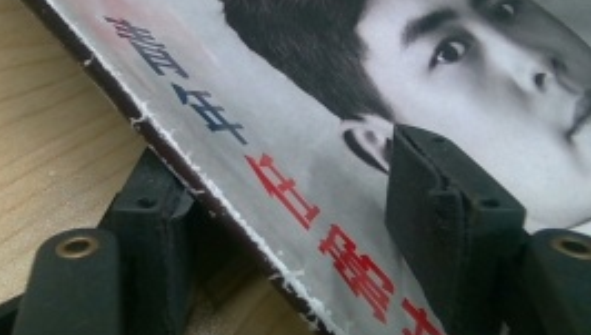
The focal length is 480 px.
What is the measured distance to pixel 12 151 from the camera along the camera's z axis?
0.105 meters

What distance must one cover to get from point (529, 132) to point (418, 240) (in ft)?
0.223

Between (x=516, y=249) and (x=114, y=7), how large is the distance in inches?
3.52

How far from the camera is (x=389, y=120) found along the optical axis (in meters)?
0.118

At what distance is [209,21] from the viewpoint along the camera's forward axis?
0.397 feet

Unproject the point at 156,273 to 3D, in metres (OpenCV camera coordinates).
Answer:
(-0.020, 0.015, 0.069)

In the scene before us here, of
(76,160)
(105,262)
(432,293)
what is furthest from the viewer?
(76,160)

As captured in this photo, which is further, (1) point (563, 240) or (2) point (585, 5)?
(2) point (585, 5)

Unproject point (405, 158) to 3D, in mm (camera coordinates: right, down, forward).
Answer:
(20, -2, 90)

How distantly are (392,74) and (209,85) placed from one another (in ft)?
0.169

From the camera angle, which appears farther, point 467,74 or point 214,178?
point 467,74

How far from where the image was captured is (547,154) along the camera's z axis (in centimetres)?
13.3

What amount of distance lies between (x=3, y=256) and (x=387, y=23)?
116 mm

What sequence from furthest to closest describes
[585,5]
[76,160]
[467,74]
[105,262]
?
1. [585,5]
2. [467,74]
3. [76,160]
4. [105,262]

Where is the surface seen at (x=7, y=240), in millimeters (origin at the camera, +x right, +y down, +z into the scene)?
(-60, 15, 96)

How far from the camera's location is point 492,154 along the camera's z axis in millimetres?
123

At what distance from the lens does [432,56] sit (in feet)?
0.463

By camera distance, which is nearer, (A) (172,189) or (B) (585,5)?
(A) (172,189)

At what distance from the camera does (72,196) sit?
0.104 metres

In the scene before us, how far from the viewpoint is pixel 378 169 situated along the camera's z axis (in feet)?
0.349

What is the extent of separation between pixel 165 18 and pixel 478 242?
8.4 centimetres

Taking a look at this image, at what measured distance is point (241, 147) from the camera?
0.095 metres

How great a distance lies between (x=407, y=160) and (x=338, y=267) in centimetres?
2.3
